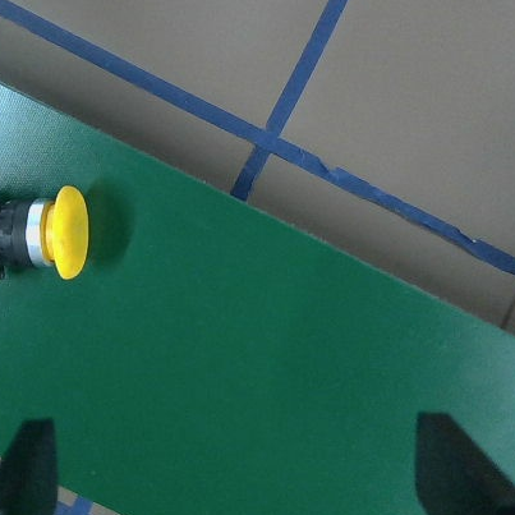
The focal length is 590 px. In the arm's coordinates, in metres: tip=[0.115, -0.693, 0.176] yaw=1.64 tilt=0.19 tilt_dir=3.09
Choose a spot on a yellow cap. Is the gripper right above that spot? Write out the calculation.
Yellow cap: at (64, 221)
Spot straight below the gripper: (210, 361)
Gap right in the image ≈ -0.060 m
Gap up in the image ≈ 0.062 m
Image right, in the arm's axes = (cos(yaw), sin(yaw)) = (cos(1.64), sin(1.64)) = (-0.069, 0.998)
Image up, in the arm's axes = (-sin(yaw), cos(yaw)) = (-0.998, -0.069)
Move = gap right · image right + gap up · image up = -0.060 · (-0.069, 0.998) + 0.062 · (-0.998, -0.069) = (-0.058, -0.064) m
Goal = tip + move = (0.115, -0.693) + (-0.058, -0.064) = (0.057, -0.757) m
Length of the move = √((-0.058)² + (-0.064)²) = 0.086 m
Lined up (within 0.02 m)? 0.086 ≥ 0.02, so no
